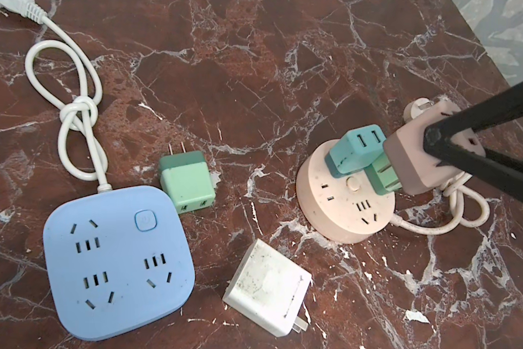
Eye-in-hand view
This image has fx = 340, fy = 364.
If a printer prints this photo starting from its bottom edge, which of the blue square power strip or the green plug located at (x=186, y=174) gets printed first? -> the blue square power strip
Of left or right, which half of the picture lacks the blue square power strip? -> right
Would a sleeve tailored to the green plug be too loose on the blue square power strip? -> no
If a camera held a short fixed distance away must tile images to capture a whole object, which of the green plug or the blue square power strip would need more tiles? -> the blue square power strip
